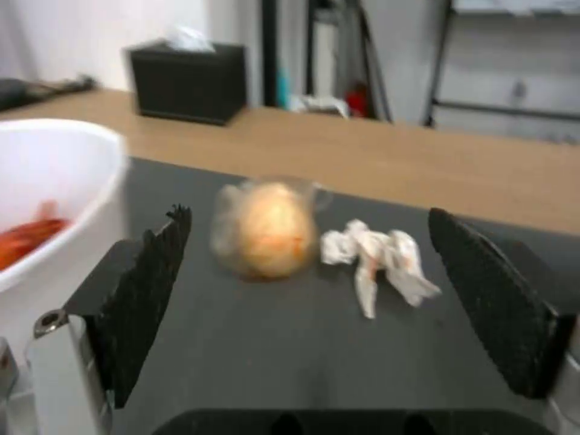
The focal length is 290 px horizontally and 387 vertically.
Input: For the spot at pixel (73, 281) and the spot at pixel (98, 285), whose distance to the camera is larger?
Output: The spot at pixel (73, 281).
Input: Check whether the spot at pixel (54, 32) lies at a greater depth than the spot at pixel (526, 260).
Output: Yep.
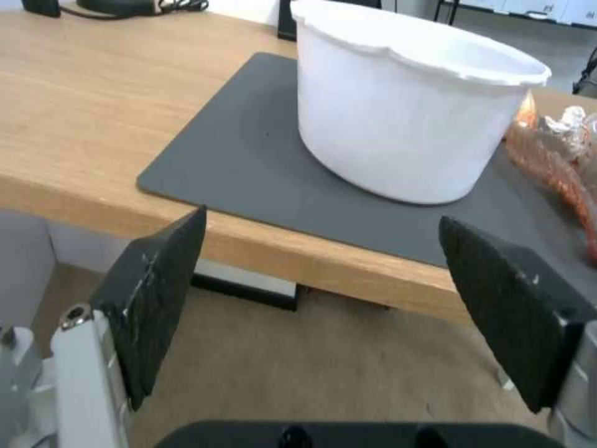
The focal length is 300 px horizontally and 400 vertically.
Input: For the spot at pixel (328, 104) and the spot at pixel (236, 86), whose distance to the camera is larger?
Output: The spot at pixel (236, 86).
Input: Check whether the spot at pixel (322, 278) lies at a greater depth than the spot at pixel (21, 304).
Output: Nope.
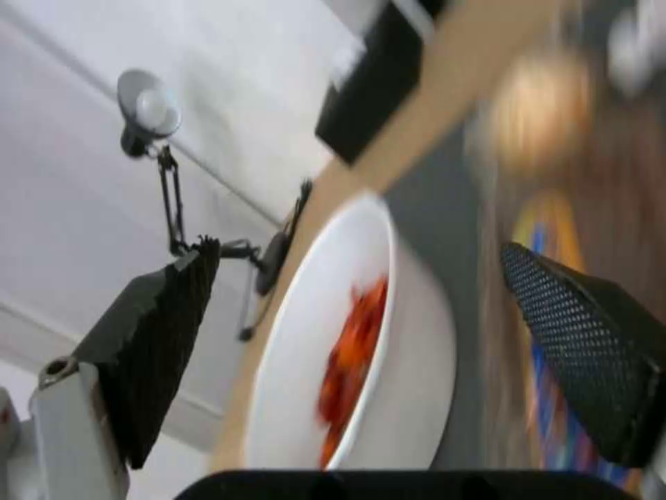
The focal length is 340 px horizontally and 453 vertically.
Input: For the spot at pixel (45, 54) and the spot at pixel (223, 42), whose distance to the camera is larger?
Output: The spot at pixel (45, 54).
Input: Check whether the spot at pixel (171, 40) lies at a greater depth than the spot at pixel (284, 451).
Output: Yep.
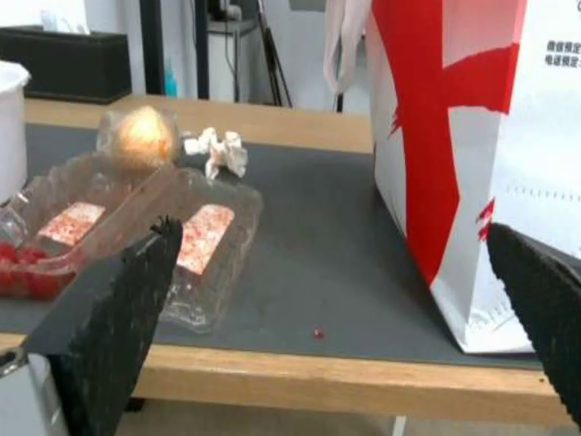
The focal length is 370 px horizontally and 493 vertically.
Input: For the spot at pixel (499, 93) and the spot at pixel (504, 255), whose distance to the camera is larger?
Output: The spot at pixel (499, 93).
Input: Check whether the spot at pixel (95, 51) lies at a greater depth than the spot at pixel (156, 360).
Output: Yep.
